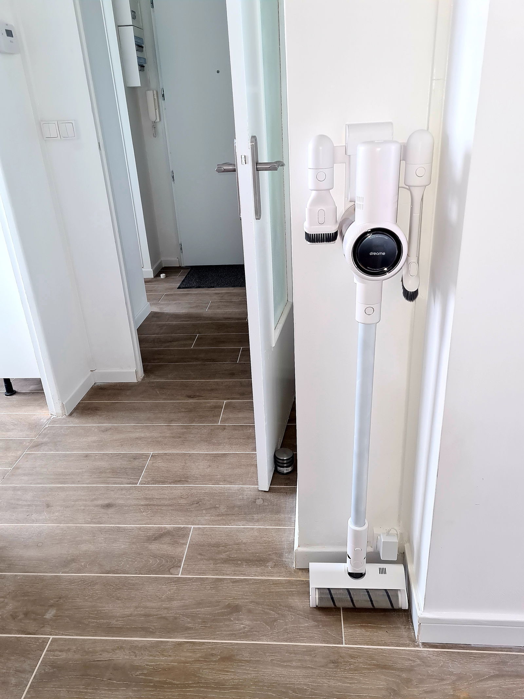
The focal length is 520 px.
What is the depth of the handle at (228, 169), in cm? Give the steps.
Edges: (234, 140), (240, 220)
Physical size: about 23.1 cm
Size in pixels = sqrt((240 - 234)^2 + (220 - 140)^2) = 80 px
Depth = focal length * physical size / size in pixels = 520 * 23.1 / 80 = 150.2 cm
